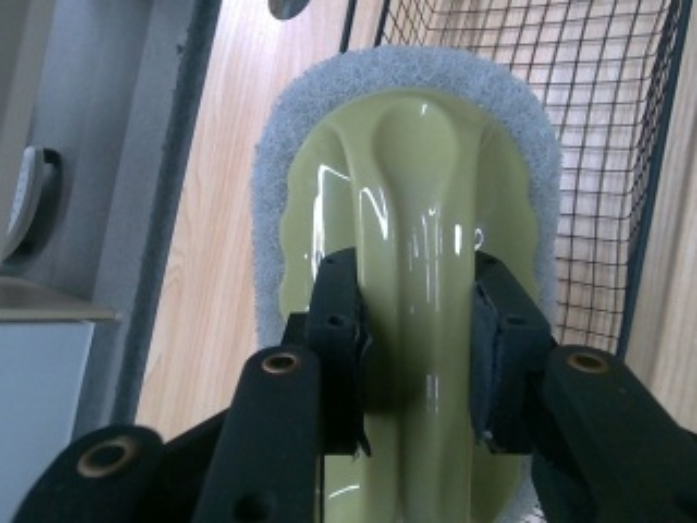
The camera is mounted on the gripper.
Q1. Which one's further back, the basket at pixel [593, 131] or the glossy yellow-green handle at pixel [421, 317]?
A1. the basket

Q2. How much more remote from the camera is the scrubber at pixel [410, 197] than the surface at [628, 393]? A rough figure will do.
A2. 1 in

Q3. What is the Euclidean distance between the scrubber at pixel [410, 197] and the surface at [245, 164]? A rough figure will do.
A3. 14 in

Q4. The surface at [53, 327] is how far from the camera? A rough figure will do.
A4. 50 in

Q5. What's the distance to the surface at [593, 62] from the camera position? A rough figure will do.
A5. 11 in

Q6. From where the camera stands, is the surface at [109, 40] or the surface at [462, 354] closer?
A6. the surface at [462, 354]

Q7. Can you tell how far the surface at [245, 164] is from the camera? A rough figure will do.
A7. 16 in

